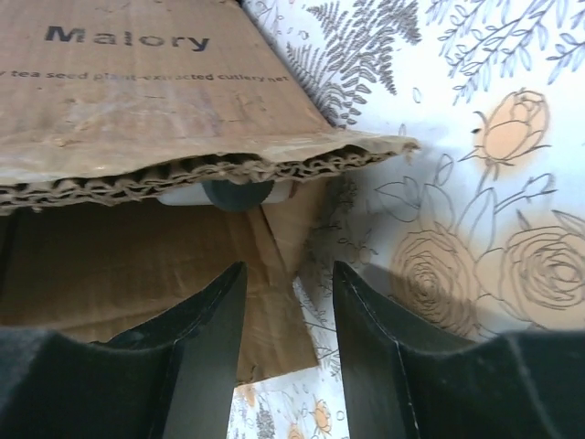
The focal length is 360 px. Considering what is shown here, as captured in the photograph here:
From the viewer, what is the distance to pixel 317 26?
0.617 ft

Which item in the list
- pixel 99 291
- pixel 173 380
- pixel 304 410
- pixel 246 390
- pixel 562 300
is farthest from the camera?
pixel 246 390

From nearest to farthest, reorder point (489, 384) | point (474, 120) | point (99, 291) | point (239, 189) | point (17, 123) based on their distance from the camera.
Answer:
point (489, 384) → point (474, 120) → point (17, 123) → point (239, 189) → point (99, 291)

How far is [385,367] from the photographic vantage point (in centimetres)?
6.6

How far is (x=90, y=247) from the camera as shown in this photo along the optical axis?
0.21m

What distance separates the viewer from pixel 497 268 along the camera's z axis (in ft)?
0.33

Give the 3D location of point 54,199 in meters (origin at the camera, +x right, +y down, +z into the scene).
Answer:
(-0.059, -0.006, 0.088)

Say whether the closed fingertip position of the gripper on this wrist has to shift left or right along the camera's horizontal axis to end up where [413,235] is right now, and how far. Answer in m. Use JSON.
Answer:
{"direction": "right", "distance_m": 0.045}

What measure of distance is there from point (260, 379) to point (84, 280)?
111 millimetres

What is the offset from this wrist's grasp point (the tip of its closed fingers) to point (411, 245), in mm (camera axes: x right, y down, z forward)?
(45, -11, -18)

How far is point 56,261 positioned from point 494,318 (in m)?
0.22

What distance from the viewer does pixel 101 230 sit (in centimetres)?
21.9

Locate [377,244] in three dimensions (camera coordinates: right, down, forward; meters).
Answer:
(0.035, 0.009, 0.149)

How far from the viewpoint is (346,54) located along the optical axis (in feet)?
0.54

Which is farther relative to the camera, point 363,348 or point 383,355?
point 363,348

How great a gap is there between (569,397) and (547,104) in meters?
0.08

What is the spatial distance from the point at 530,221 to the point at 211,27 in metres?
0.21

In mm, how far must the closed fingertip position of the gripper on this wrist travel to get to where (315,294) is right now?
56

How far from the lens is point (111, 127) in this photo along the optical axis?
135 mm

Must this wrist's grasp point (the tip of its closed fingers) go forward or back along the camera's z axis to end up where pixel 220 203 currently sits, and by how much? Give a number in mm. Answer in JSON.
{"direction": "forward", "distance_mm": 22}

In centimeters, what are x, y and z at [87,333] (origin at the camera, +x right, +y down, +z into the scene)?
(-10.4, 5.6, 18.0)

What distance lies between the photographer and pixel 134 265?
0.21 m

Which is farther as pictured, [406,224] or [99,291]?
[99,291]

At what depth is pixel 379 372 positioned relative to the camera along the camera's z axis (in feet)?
0.23

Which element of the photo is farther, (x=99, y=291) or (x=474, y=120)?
(x=99, y=291)

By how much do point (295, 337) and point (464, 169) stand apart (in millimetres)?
132

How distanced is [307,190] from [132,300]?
11.2 centimetres
